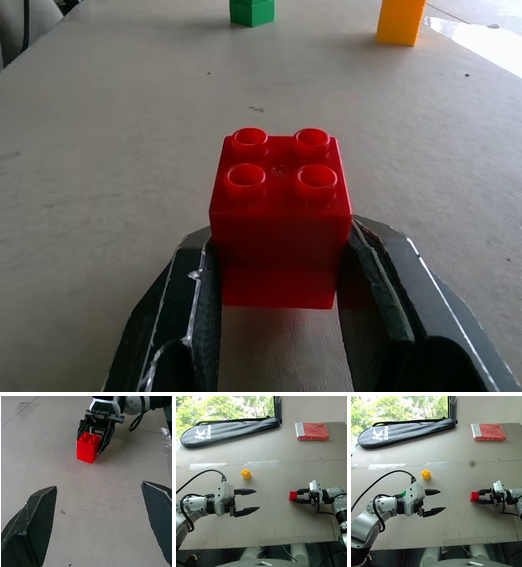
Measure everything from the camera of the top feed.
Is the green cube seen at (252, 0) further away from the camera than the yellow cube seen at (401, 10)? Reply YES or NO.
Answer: YES
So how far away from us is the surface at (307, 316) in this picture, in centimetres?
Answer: I'd say 10.1cm.
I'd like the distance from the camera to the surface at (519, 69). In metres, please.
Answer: Roughly 0.232m.
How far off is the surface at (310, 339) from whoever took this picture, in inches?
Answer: 3.8in.
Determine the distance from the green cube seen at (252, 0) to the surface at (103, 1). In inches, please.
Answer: About 8.4in apart.
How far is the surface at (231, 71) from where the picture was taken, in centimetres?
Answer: Around 23.4cm.
